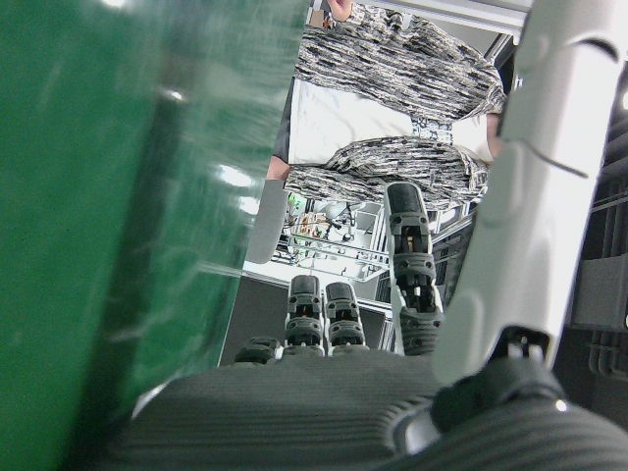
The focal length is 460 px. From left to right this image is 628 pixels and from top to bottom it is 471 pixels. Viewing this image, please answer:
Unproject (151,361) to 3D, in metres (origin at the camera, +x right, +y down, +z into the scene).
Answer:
(-0.048, 0.036, 0.133)

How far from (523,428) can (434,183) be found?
4.404 ft

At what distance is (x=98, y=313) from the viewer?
0.304 ft

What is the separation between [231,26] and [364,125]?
1.18 meters

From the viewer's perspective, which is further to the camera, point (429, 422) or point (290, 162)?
point (290, 162)

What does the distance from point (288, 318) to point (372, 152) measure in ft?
3.75

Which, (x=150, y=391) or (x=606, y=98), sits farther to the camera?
(x=150, y=391)

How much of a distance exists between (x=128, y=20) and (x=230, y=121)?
7.0 centimetres

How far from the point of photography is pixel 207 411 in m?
0.10

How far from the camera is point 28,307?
0.07 metres

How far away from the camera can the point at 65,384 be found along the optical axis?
86 mm

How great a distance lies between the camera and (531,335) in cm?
8.5

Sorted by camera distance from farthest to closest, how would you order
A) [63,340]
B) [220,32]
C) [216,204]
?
1. [216,204]
2. [220,32]
3. [63,340]

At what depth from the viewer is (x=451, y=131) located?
4.310 feet

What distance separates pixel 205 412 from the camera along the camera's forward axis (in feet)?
0.33

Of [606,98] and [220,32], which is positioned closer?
[606,98]

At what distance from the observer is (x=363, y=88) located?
4.161 feet

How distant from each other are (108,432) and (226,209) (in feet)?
0.30

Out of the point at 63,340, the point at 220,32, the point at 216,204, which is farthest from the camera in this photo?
the point at 216,204

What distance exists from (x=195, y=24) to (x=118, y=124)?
0.04 metres

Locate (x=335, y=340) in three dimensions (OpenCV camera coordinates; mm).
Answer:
(10, 50, 226)

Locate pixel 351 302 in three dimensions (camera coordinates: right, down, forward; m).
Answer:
(0.020, 0.035, 0.253)

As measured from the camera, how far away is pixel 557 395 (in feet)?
0.26
